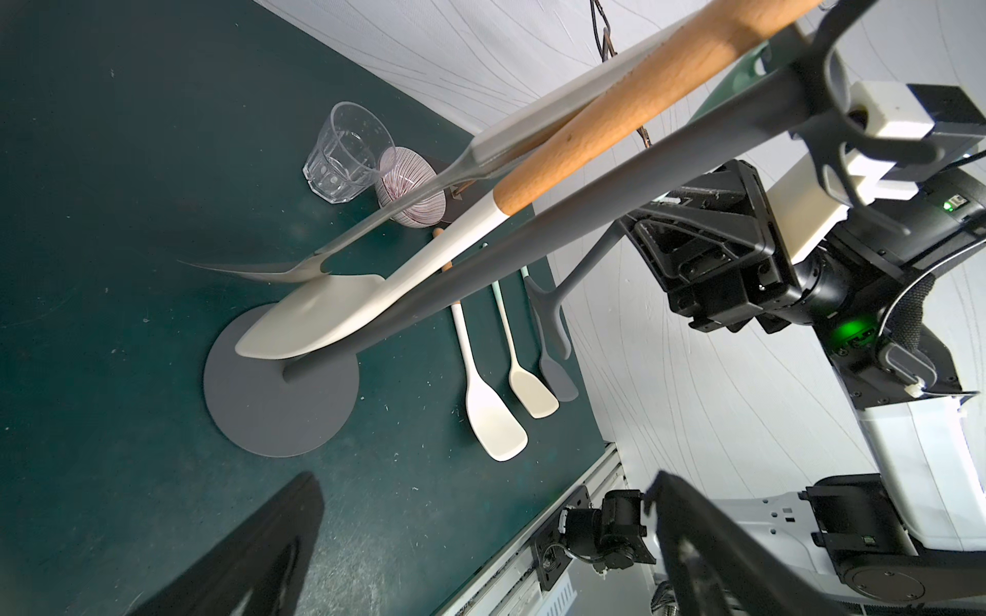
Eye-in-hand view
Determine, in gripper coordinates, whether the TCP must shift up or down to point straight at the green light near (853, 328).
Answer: Down.
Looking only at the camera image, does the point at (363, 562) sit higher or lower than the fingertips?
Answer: Lower.
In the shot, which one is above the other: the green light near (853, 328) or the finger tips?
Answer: The green light near (853, 328).
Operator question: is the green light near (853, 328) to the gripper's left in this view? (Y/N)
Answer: N.
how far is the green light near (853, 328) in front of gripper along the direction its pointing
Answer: 14.0 centimetres.
